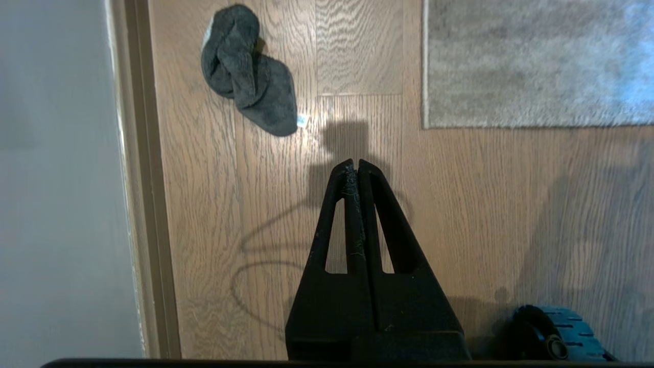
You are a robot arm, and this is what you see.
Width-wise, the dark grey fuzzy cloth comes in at 3.7 in.
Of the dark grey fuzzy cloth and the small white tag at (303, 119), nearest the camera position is the dark grey fuzzy cloth.
